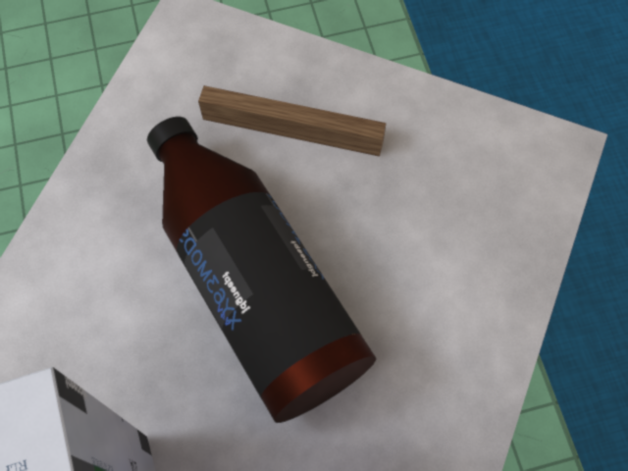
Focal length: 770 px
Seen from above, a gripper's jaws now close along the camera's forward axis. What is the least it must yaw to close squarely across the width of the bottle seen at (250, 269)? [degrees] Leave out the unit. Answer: 59
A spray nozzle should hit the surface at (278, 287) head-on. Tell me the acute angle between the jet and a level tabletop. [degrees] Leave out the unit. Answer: 85
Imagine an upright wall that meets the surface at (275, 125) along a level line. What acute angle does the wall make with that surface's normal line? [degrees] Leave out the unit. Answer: 90
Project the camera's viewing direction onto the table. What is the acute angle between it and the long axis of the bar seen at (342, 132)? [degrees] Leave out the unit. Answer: 75
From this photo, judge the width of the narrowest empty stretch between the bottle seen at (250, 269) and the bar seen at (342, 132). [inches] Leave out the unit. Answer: 1
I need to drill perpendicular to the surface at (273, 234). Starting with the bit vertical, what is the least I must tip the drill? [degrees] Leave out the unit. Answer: 32
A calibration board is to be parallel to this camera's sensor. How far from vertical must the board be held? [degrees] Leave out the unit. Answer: 67
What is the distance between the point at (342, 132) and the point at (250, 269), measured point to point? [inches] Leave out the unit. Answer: 5
